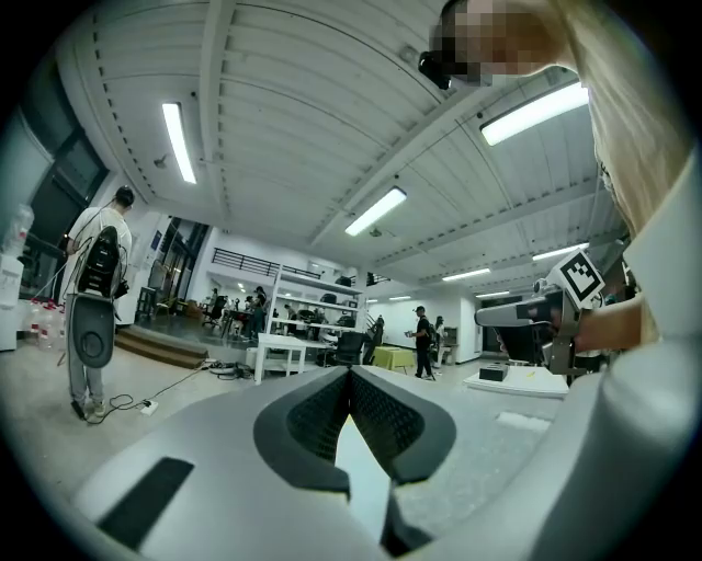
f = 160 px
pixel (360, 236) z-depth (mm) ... 3560
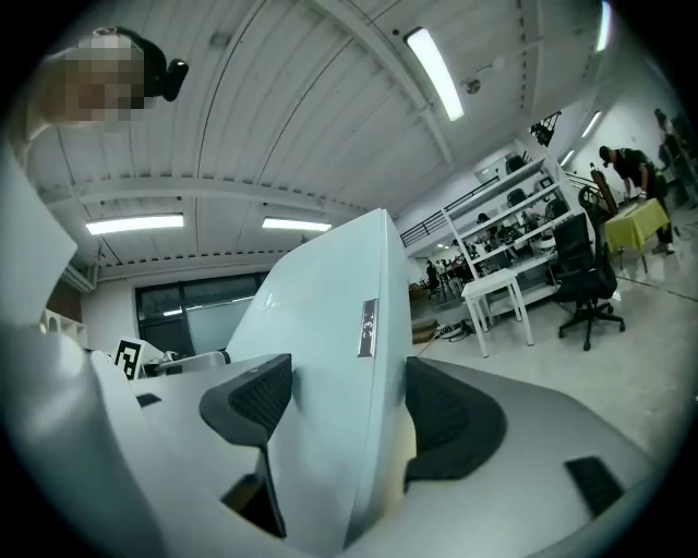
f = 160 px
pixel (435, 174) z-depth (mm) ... 2843
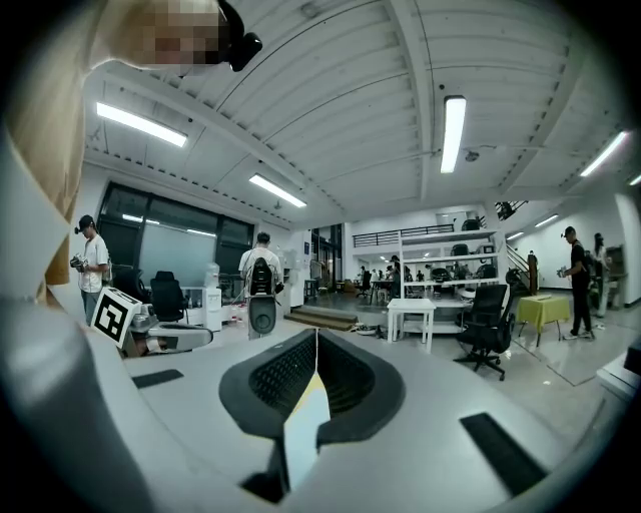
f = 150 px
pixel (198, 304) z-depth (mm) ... 2804
